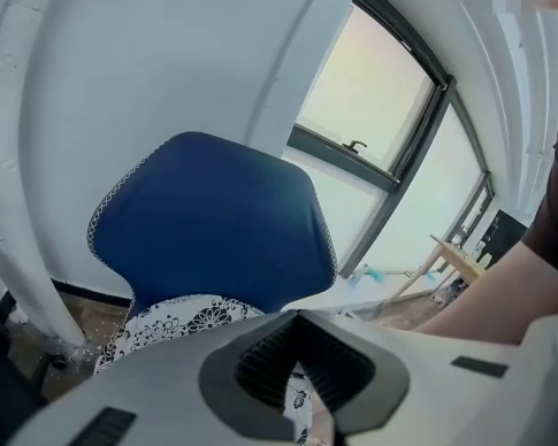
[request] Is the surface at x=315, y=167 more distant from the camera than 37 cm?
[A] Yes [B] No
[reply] A
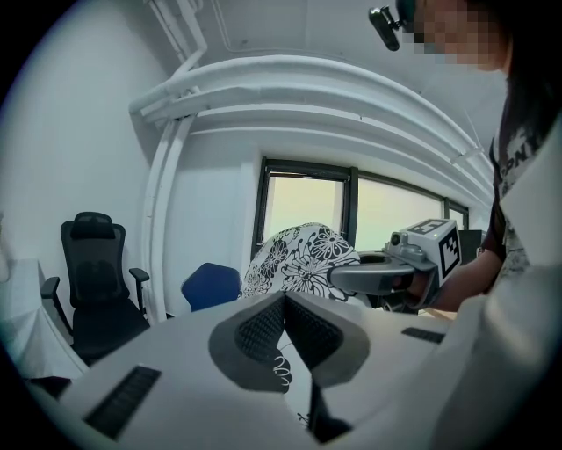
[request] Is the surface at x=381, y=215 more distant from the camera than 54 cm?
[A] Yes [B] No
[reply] A
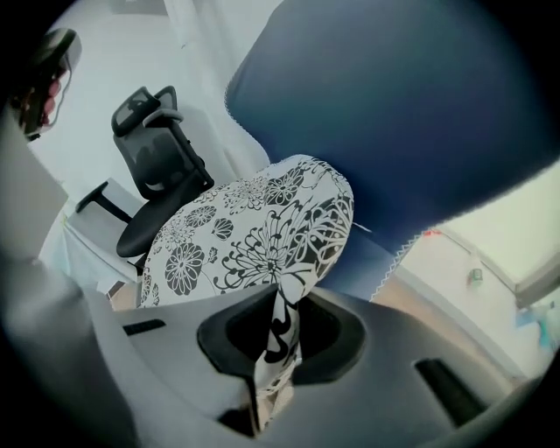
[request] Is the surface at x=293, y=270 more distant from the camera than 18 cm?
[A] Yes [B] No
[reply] B
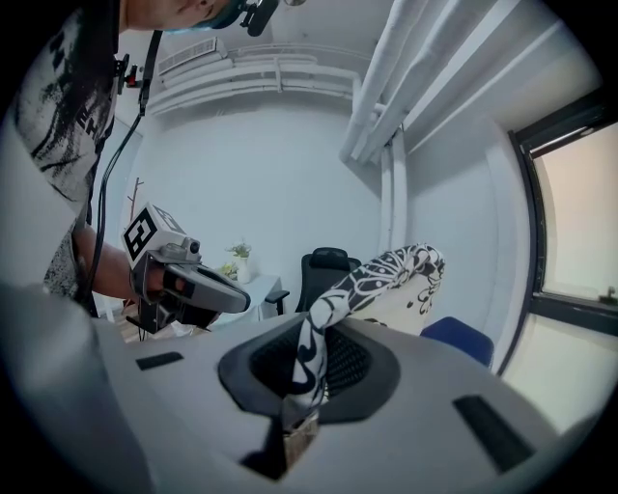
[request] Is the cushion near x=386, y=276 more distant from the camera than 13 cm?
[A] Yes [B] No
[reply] B
